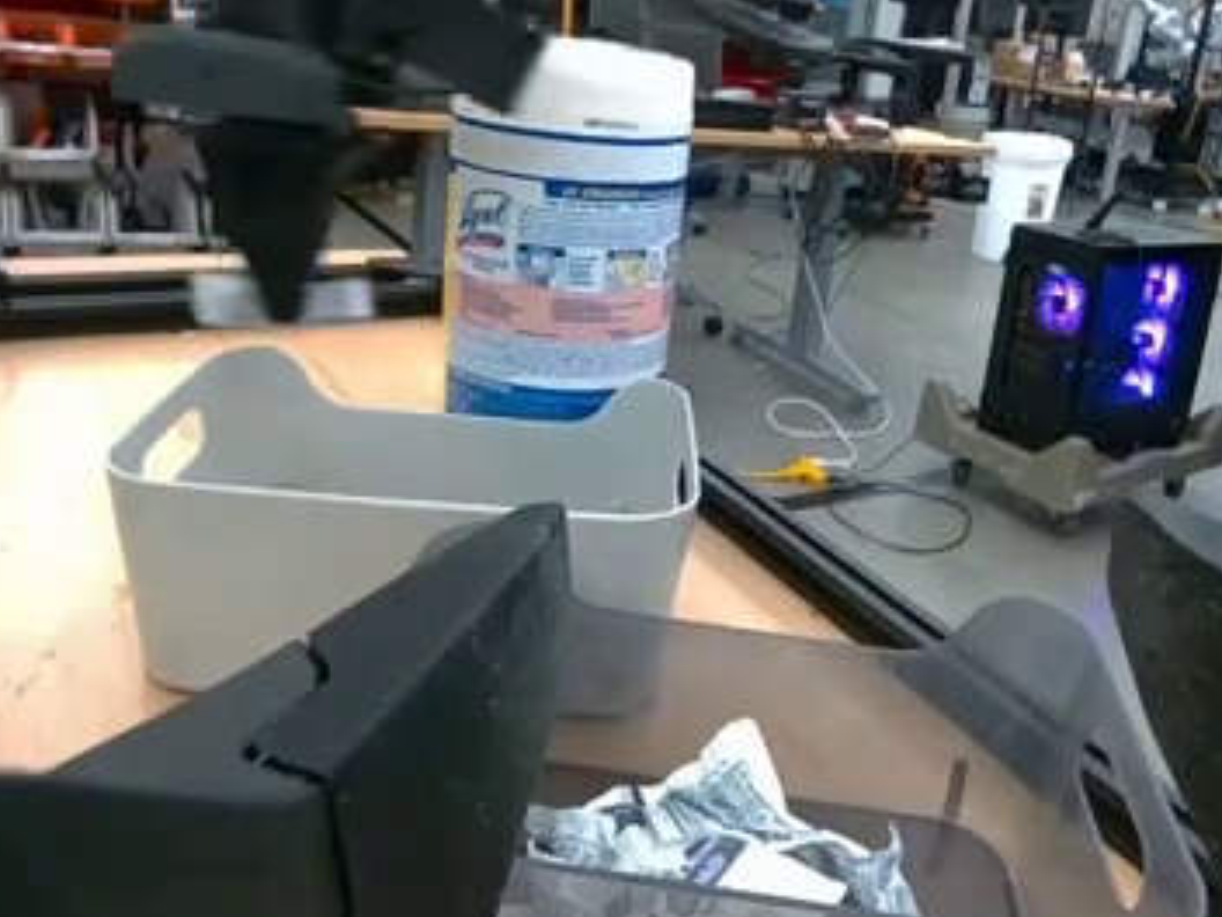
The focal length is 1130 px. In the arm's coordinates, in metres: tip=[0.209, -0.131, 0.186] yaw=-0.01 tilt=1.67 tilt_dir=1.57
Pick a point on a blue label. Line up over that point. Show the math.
Blue label: at (567, 224)
Going straight down, the gripper lands: below the image
Gap right in the image ≈ -0.077 m
Gap up in the image ≈ 0.391 m
Image right, in the arm's axes = (cos(yaw), sin(yaw)) = (cos(-0.01), sin(-0.01)) = (1.000, -0.010)
Image up, in the arm's axes = (-sin(yaw), cos(yaw)) = (0.010, 1.000)
Move = gap right × image right + gap up × image up = -0.077 × (1.000, -0.010) + 0.391 × (0.010, 1.000) = (-0.073, 0.392) m
Goal = tip + move = (0.209, -0.131) + (-0.073, 0.392) = (0.136, 0.261) m
Distance to move = √((-0.073)² + 0.392²) = 0.399 m
Lined up already (within 0.02 m)? 0.399 ≥ 0.02, so no
